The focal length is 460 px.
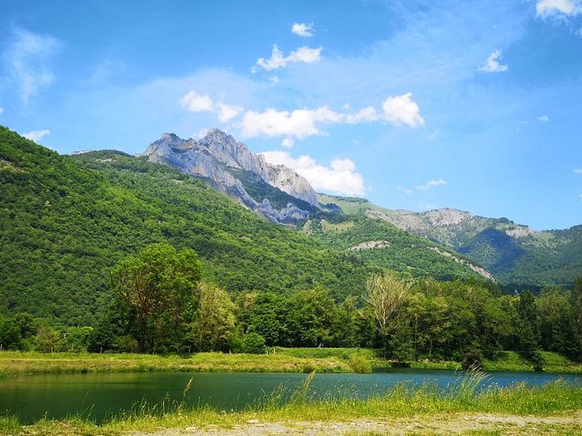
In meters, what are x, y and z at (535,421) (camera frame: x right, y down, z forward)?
(7.64, 6.39, 14.35)

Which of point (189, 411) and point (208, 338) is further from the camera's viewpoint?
point (208, 338)

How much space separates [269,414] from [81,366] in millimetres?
39645

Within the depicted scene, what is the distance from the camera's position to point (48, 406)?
22394 millimetres

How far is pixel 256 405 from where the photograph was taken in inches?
842

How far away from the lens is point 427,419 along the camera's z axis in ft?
47.1

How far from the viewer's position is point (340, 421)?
14.1 m

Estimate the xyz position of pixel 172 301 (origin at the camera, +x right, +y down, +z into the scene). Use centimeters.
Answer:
(-1535, 1087, 6036)

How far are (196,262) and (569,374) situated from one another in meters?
57.4

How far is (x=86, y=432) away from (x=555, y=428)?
1311cm

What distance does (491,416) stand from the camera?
50.1 ft

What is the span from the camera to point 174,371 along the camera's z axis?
171 feet

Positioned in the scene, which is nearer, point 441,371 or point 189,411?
point 189,411

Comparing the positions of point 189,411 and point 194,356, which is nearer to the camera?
point 189,411

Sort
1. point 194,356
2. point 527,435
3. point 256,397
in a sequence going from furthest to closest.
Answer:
point 194,356 > point 256,397 > point 527,435

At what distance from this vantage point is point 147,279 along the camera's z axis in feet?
192

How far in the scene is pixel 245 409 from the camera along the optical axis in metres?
18.4

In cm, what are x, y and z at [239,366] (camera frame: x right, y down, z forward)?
(-610, 1771, 5514)

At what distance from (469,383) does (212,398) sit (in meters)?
13.9

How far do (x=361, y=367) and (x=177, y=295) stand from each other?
25.2 metres

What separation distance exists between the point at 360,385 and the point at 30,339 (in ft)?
204

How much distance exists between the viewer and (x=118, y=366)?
4985 centimetres

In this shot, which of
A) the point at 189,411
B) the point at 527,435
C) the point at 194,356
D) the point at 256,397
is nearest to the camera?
the point at 527,435
